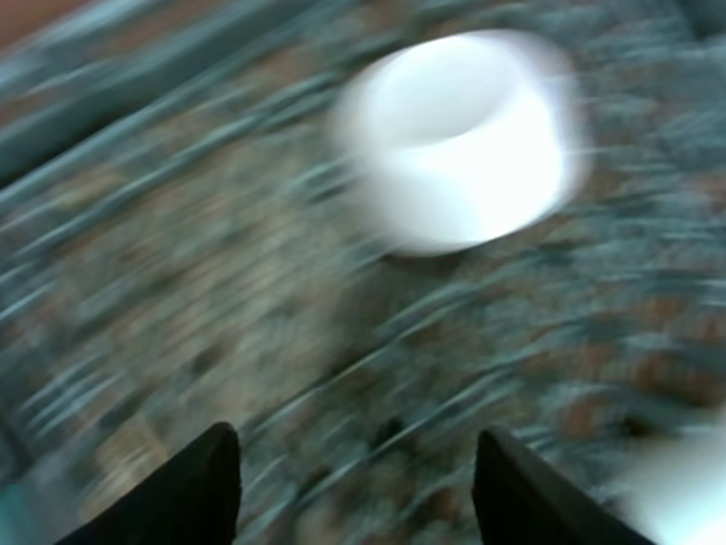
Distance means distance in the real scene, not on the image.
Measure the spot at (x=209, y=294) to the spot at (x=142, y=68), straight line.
14.5 centimetres.
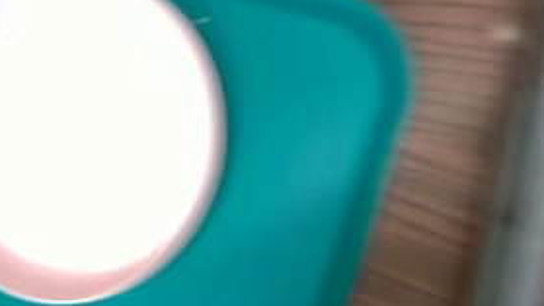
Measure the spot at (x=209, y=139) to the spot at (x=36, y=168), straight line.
11.3 centimetres.
